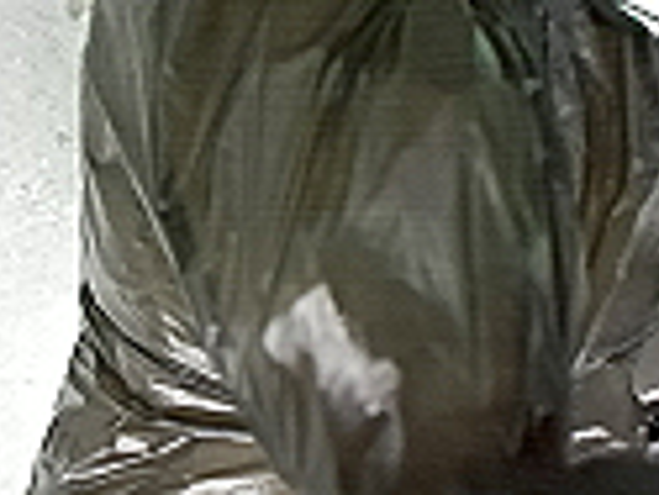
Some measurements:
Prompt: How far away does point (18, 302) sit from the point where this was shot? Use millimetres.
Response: ~632 millimetres.

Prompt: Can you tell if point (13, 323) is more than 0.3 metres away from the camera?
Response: Yes.

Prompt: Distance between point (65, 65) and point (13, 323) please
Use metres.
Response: ~0.350 metres.

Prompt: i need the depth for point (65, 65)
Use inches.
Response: ~24.2 inches.

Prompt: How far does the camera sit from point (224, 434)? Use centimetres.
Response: ~13.8 centimetres.

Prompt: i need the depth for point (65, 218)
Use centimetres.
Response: ~62.9 centimetres.

